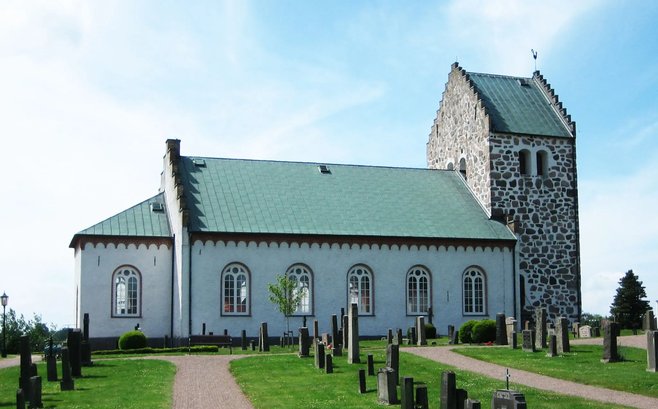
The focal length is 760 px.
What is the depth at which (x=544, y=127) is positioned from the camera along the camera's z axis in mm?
42750

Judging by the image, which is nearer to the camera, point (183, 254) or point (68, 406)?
point (68, 406)

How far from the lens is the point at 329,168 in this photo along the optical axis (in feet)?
140

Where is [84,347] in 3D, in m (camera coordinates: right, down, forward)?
(-8.13, 4.76, 25.48)

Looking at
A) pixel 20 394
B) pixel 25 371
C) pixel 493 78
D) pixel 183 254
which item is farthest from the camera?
pixel 493 78

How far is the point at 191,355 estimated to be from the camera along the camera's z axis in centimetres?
2884

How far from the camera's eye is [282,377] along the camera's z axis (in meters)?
22.0

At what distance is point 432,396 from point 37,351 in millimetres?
27590

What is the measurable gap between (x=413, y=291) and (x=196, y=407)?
850 inches

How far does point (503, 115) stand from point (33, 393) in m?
31.5

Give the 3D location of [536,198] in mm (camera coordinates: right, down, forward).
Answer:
(11373, -326, 42000)

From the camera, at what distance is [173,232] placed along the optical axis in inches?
1442

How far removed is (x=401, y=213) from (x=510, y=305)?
7249 millimetres

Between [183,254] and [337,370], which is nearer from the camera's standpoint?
[337,370]

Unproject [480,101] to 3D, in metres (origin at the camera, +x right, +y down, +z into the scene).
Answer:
(8.31, -5.66, 42.06)

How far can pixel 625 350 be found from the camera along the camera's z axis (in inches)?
1014

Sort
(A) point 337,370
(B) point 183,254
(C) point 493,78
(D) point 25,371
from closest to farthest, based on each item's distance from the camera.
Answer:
(D) point 25,371 → (A) point 337,370 → (B) point 183,254 → (C) point 493,78

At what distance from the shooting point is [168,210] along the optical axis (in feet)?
126

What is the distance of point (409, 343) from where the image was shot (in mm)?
32500

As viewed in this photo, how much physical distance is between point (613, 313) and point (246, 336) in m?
26.1

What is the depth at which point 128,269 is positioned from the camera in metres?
35.7

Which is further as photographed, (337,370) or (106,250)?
(106,250)

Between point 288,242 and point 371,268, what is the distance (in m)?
4.35
